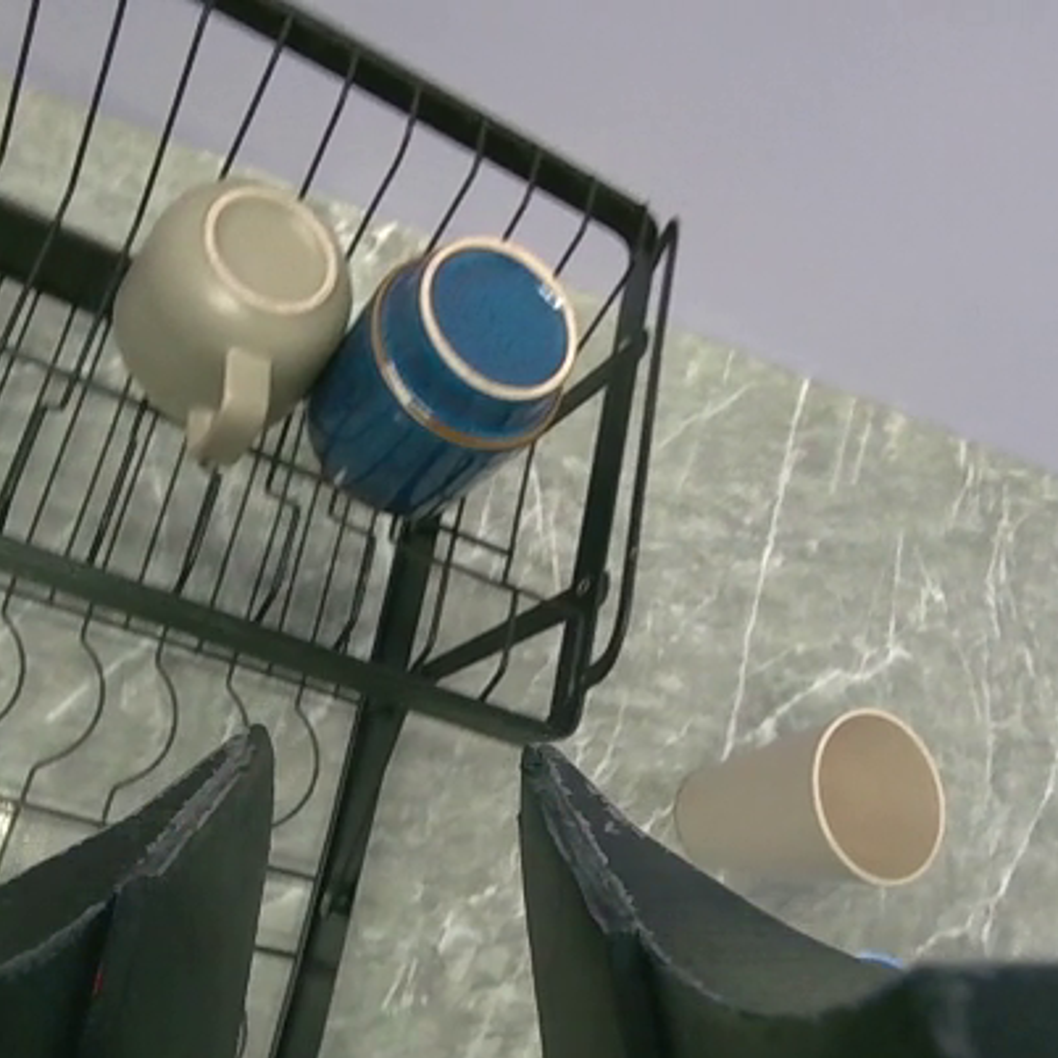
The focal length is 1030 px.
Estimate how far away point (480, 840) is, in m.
0.552
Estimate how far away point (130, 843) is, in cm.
10.1
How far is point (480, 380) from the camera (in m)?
0.281
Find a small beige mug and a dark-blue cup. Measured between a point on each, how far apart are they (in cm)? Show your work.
Small beige mug: at (230, 290), depth ≈ 28.2 cm
Dark-blue cup: at (453, 356), depth ≈ 28.0 cm
Difference in the image plane ≈ 6.4 cm
Depth difference = 28.2 - 28.0 = 0.2 cm
Distance = √(difference in the image plane² + depth difference²) = √(6.4² + 0.2²) = 6.4 cm
